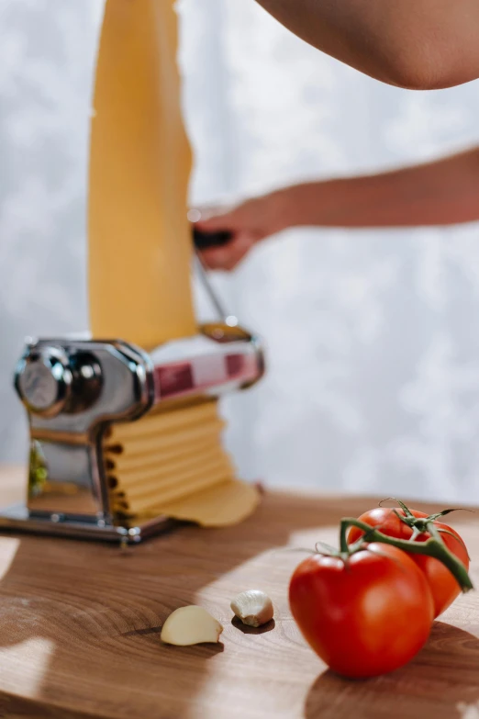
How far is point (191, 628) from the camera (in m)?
0.609
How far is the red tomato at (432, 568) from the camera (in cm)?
58.8
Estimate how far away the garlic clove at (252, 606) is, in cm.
64.0
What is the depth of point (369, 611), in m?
0.509
